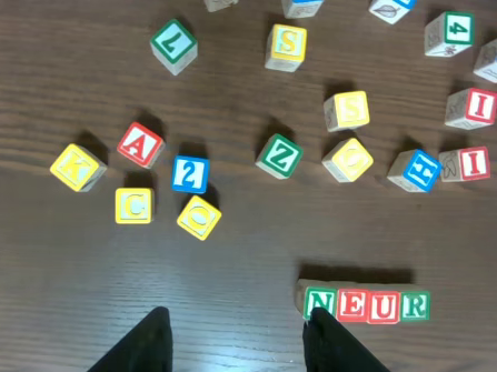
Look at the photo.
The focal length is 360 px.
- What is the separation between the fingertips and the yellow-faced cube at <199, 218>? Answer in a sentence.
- The Euclidean distance from the gripper fingertips to the yellow-faced cube at <199, 218> is 8.7 inches.
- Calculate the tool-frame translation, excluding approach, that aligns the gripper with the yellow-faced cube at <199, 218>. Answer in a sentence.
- To line the gripper up with the yellow-faced cube at <199, 218> in its own frame, it should move 1.2 inches left and 3.1 inches down.
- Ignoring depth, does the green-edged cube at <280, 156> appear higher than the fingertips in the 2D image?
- Yes.
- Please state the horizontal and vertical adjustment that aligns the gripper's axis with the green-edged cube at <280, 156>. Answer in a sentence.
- Aligning the claw with the green-edged cube at <280, 156> in the end effector's frame takes 1.6 inches right and 1.3 inches down.
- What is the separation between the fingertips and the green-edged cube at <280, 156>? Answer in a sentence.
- The Euclidean distance from the gripper fingertips to the green-edged cube at <280, 156> is 9.4 inches.
